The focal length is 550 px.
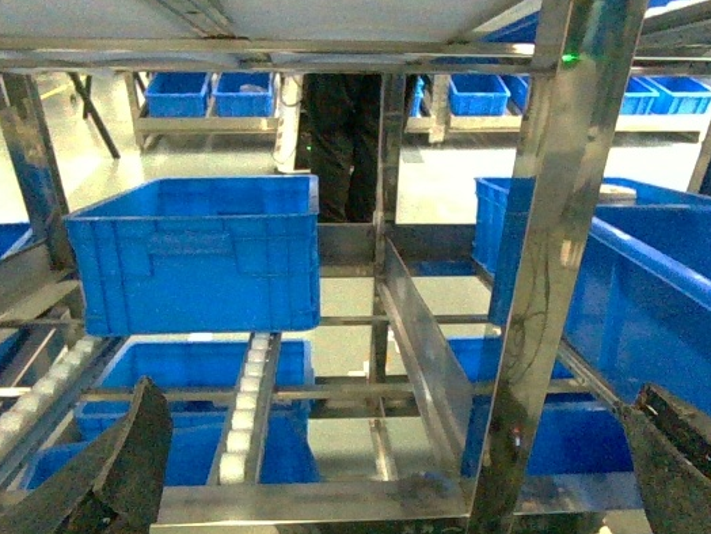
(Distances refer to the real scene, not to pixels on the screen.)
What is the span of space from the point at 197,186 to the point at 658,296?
32.90 inches

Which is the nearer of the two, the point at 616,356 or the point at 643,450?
the point at 643,450

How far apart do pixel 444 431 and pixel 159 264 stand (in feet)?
1.327

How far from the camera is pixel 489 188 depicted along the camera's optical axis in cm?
104.0

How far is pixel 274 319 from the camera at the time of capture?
2.422 feet

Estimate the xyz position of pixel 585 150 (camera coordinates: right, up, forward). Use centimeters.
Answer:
(12.2, 6.2, 29.5)

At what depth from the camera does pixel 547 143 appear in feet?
0.960

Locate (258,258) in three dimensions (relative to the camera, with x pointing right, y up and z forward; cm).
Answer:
(-12.4, 1.0, 70.8)

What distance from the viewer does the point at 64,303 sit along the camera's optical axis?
3.397 ft

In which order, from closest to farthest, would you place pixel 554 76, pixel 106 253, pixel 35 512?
pixel 35 512 < pixel 554 76 < pixel 106 253

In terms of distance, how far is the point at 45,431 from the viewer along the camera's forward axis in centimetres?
57.9

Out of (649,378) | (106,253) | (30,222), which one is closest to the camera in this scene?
(649,378)

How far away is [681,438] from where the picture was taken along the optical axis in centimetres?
8.3

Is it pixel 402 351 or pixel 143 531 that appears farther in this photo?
pixel 402 351

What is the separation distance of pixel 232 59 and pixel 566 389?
1.842 feet

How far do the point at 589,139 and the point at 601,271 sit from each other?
0.357 meters

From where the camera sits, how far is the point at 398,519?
16.83 inches

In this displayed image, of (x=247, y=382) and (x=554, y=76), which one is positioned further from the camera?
(x=247, y=382)

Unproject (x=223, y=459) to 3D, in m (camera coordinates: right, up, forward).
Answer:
(-0.120, -0.176, 0.496)

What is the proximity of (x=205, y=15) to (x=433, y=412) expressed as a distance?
1.494 ft

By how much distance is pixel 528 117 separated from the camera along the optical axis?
1.029 ft

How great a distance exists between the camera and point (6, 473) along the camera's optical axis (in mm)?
497

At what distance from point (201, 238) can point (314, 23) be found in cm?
35.2
